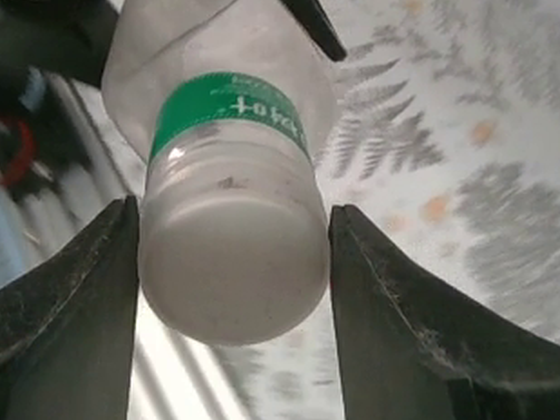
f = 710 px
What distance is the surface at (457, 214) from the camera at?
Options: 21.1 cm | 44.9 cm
44.9 cm
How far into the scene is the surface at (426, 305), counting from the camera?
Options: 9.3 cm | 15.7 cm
9.3 cm
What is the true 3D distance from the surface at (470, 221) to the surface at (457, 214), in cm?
0.9 cm.
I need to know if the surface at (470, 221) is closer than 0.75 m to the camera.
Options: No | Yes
Yes
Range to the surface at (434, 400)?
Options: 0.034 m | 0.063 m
0.063 m
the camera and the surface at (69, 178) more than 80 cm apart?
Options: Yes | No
No
